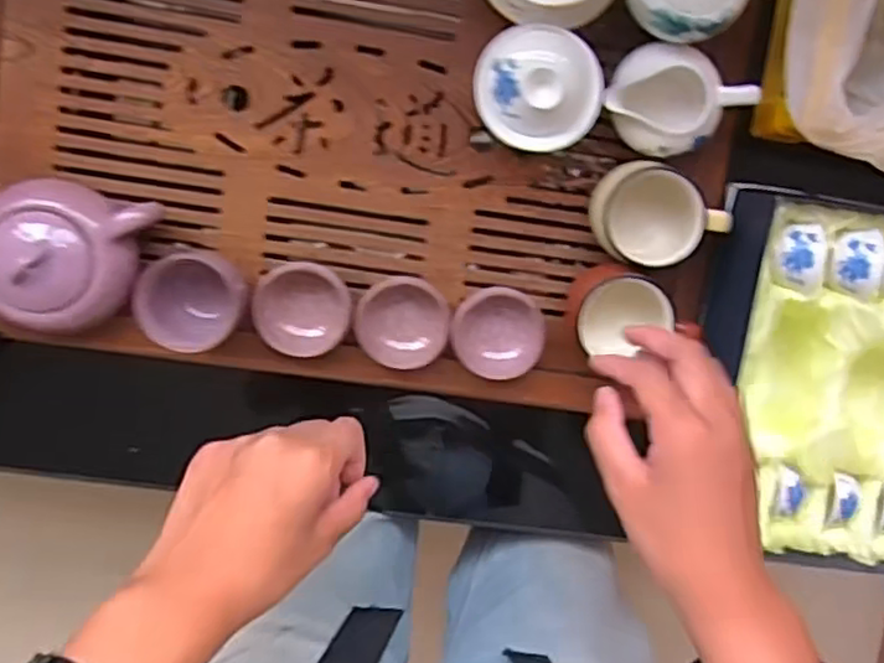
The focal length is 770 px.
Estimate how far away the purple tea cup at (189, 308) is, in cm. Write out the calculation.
Edges: (131, 301), (247, 301)
Actual size ≈ 7.9 cm
Apparent size = 247 - 131 = 116 px
Distance from the camera = focal length × actual size / apparent size = 770 × 7.9 / 116 = 52.4 cm
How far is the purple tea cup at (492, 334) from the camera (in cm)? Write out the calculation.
Edges: (449, 333), (545, 333)
Actual size ≈ 7.0 cm
Apparent size = 545 - 449 = 96 px
Distance from the camera = focal length × actual size / apparent size = 770 × 7.0 / 96 = 56.1 cm
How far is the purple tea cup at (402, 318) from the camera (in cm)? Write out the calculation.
Edges: (352, 324), (449, 324)
Actual size ≈ 7.0 cm
Apparent size = 449 - 352 = 97 px
Distance from the camera = focal length × actual size / apparent size = 770 × 7.0 / 97 = 55.6 cm
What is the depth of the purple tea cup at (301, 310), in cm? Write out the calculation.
Edges: (250, 310), (352, 310)
Actual size ≈ 7.3 cm
Apparent size = 352 - 250 = 102 px
Distance from the camera = focal length × actual size / apparent size = 770 × 7.3 / 102 = 55.1 cm
